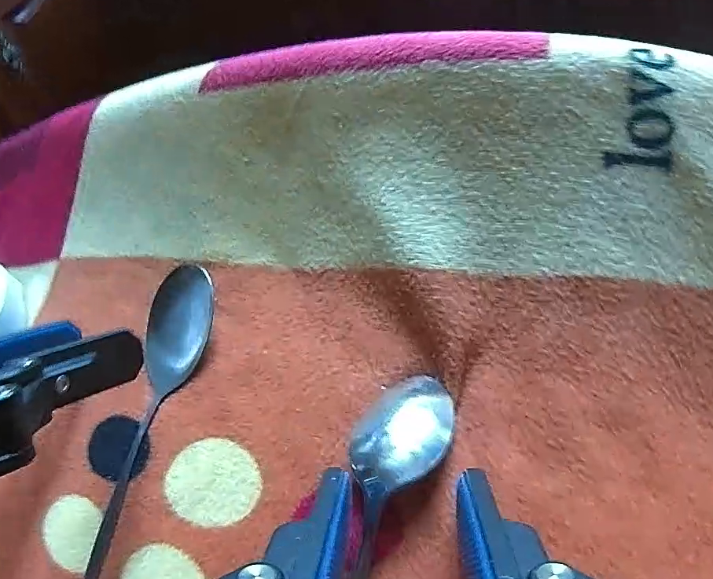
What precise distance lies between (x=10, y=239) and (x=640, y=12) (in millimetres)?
865

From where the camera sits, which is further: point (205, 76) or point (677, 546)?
point (205, 76)

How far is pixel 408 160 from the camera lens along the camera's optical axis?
17.6 centimetres

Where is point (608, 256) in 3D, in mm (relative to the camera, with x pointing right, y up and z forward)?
(80, 13, 141)

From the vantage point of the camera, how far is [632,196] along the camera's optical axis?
140 mm

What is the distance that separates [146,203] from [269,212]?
78mm

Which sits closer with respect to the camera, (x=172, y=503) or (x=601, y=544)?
(x=601, y=544)

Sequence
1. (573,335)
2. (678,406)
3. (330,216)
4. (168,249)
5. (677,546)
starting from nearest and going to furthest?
(677,546) < (678,406) < (573,335) < (330,216) < (168,249)

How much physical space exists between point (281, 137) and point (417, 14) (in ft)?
2.441

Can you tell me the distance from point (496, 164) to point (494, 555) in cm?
12.8

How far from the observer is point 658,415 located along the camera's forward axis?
117 millimetres

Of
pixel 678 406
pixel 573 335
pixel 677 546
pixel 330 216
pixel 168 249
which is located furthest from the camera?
pixel 168 249

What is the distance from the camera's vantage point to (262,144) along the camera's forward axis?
0.204 m

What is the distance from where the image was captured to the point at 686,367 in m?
0.121

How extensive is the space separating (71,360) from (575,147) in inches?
7.13

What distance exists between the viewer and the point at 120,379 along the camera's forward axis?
0.504 ft

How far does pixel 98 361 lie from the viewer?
0.145 metres

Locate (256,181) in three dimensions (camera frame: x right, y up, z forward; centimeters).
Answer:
(-4.3, 4.7, 20.5)

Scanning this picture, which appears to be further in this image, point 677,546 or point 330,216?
point 330,216

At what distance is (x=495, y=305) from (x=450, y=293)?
0.053ft

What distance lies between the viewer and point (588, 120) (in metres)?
0.148

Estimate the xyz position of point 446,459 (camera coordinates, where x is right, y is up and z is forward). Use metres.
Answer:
(0.026, -0.049, 0.132)

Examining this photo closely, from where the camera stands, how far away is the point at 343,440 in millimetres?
144
